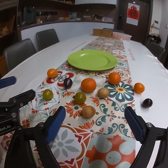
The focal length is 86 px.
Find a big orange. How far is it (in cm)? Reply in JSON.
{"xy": [88, 85], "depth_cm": 21.3}
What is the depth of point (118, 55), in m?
0.47
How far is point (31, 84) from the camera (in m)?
0.24
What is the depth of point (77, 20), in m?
1.70
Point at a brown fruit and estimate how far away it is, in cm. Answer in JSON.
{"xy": [88, 111], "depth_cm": 16.0}
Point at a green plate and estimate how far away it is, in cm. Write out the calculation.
Position in the image: (92, 59)
Endpoints: (67, 58), (118, 61)
Size in pixels = √((118 - 67)² + (61 - 58)²) = 51 px
Physical size ≈ 21.8 cm
Depth = focal length × physical size / size in pixels = 86 × 21.8 / 51 = 36.8 cm
